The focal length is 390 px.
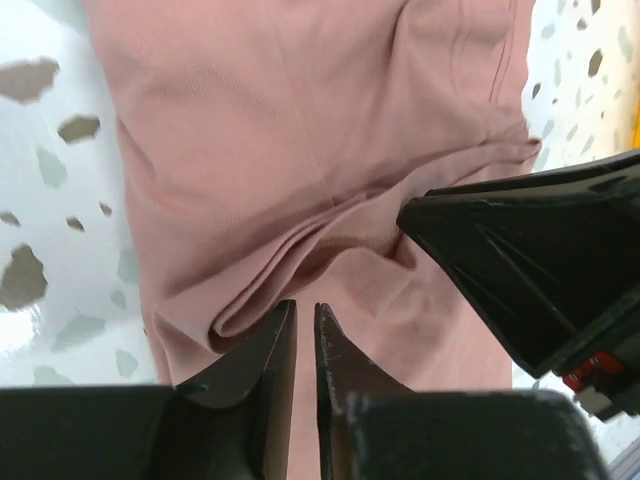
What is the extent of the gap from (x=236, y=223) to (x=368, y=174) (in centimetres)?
6.6

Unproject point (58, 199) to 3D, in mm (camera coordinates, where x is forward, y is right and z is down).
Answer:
(142, -99, -16)

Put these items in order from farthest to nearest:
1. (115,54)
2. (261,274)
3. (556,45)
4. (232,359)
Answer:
(556,45), (261,274), (115,54), (232,359)

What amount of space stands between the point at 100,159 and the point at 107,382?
0.311 feet

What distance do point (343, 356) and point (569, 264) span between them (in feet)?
0.267

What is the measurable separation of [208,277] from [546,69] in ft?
0.826

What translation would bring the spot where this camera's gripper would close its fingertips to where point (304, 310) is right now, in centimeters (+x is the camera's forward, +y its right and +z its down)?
(1.9, -0.1, 0.4)

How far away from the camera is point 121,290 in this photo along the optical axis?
0.526 ft

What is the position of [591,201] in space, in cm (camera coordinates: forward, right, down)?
(11.3, 7.8, -1.2)

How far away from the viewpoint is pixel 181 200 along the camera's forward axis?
0.136m

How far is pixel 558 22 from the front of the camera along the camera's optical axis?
0.249 meters

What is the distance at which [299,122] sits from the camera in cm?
14.9

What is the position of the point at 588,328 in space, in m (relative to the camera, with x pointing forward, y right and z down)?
(0.119, 0.081, 0.026)

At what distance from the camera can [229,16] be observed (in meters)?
0.124

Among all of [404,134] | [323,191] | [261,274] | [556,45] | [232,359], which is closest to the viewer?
[232,359]

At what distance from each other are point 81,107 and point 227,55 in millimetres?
58

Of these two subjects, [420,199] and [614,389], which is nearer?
[614,389]

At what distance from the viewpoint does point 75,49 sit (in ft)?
0.437

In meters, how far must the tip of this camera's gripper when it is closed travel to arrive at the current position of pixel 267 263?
0.022

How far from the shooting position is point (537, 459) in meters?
0.030

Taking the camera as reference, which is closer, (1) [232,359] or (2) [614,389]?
(1) [232,359]

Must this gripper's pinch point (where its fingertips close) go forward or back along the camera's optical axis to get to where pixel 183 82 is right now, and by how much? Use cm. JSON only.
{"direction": "back", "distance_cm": 2.6}

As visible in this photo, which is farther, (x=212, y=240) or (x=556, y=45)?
(x=556, y=45)

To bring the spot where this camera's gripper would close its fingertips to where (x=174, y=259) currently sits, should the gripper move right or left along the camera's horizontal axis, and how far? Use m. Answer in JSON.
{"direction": "left", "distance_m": 0.049}

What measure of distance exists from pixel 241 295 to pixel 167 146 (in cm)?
5.6

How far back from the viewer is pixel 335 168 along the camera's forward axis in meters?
0.169

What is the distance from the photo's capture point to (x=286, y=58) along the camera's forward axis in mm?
143
